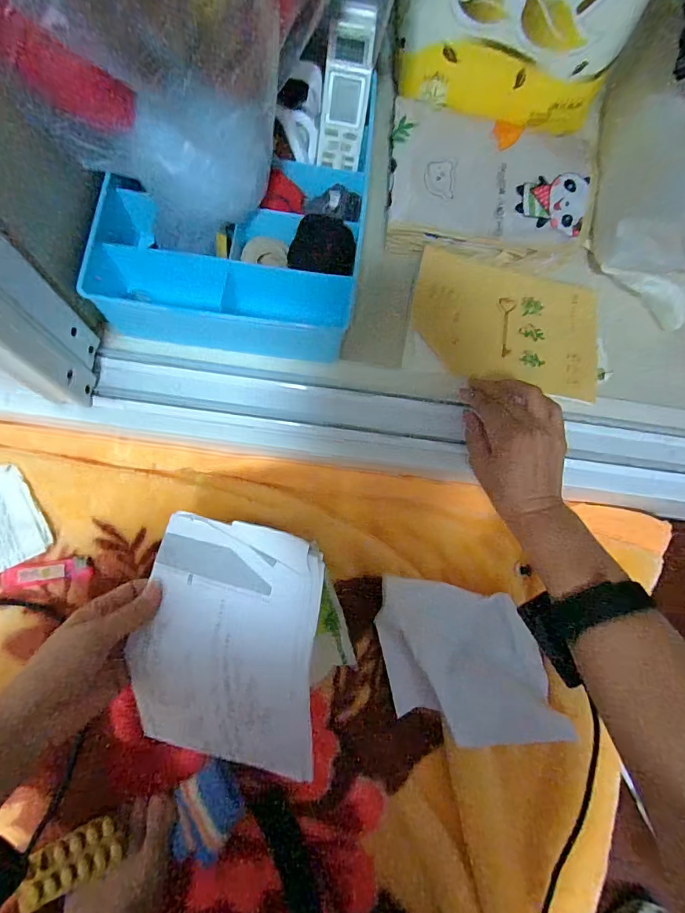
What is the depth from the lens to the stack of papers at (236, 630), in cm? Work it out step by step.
Edges: (225, 522), (225, 760)
True size parallel to the image plane ≈ 18.0 cm
Size in pixels = 760 − 522 = 238 px
Focal length ≈ 440 px
Distance = focal length × true size ÷ size in pixels = 440 × 18.0 ÷ 238 = 33.3 cm
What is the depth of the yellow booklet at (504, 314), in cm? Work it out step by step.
Edges: (411, 303), (597, 346)
True size parallel to the image plane ≈ 20.8 cm
Size in pixels = √((597 − 411)² + (346 − 303)²) = 191 px
Distance = focal length × true size ÷ size in pixels = 440 × 20.8 ÷ 191 = 47.9 cm
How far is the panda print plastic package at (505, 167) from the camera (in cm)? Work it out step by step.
Edges: (390, 175), (594, 175)
True size parallel to the image plane ≈ 23.1 cm
Size in pixels = 594 − 390 = 204 px
Distance = focal length × true size ÷ size in pixels = 440 × 23.1 ÷ 204 = 49.8 cm
